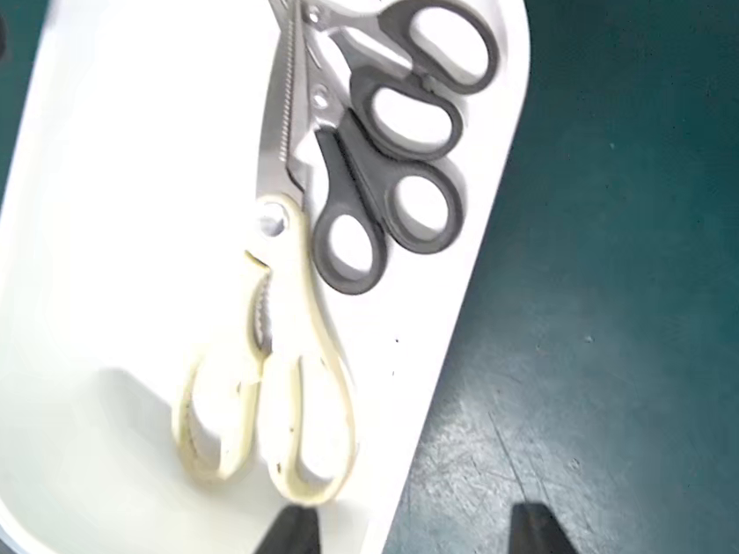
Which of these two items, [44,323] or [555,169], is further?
[44,323]

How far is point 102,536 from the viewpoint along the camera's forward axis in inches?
9.40

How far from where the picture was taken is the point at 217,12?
0.26 m

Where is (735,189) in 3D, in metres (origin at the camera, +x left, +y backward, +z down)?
(-0.137, -0.217, -0.031)

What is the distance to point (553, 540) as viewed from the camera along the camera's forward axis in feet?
0.28

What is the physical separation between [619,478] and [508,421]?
47 millimetres

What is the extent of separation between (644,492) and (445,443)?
3.09 inches

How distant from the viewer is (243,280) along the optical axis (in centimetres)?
26.1

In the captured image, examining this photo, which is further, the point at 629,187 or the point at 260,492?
the point at 260,492

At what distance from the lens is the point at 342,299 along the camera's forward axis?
254 mm

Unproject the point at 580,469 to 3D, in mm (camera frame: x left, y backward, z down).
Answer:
(-85, -242, 71)

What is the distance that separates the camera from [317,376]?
0.25m

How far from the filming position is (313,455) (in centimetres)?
26.1

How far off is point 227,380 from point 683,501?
19.0 cm

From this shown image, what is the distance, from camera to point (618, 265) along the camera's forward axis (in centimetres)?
23.0

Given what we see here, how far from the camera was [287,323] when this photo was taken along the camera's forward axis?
253 millimetres

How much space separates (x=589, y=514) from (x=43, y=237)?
240mm

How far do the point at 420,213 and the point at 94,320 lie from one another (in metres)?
0.16

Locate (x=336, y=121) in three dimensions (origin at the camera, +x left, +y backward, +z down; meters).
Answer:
(0.013, -0.243, -0.061)

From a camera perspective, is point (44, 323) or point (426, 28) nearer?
point (426, 28)

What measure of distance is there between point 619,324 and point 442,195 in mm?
84
